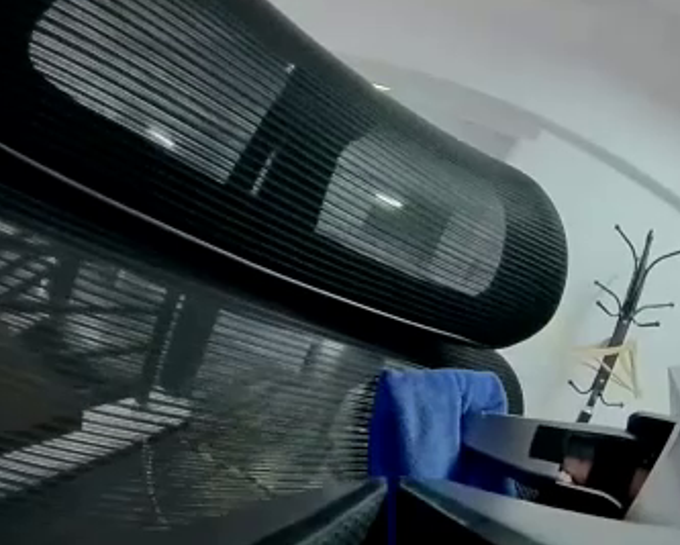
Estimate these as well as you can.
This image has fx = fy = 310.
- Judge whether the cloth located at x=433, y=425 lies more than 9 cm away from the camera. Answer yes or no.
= yes
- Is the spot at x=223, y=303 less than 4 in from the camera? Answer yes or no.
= no
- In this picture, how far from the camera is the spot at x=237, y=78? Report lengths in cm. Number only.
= 14.0
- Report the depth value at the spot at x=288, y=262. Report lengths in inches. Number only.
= 5.9
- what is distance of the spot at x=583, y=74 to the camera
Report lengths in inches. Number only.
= 48.3
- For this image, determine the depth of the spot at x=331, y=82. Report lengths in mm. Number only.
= 171
